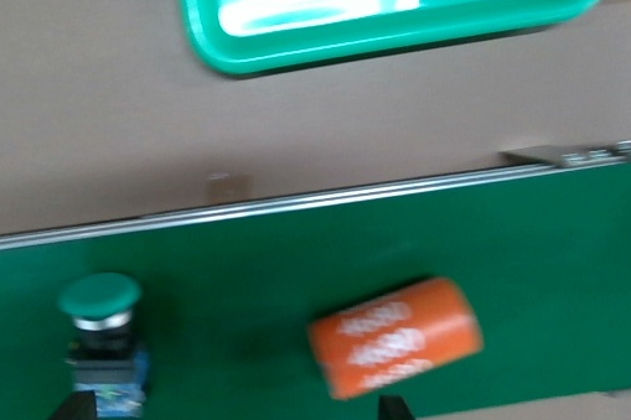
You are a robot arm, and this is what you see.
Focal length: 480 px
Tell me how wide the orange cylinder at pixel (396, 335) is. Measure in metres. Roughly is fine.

0.05

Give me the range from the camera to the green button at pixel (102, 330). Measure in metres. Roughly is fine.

0.26

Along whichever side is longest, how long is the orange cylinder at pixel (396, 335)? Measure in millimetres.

89

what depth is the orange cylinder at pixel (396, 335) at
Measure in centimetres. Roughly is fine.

26

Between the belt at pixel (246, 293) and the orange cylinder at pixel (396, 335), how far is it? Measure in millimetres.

86

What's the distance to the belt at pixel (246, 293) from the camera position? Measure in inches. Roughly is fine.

11

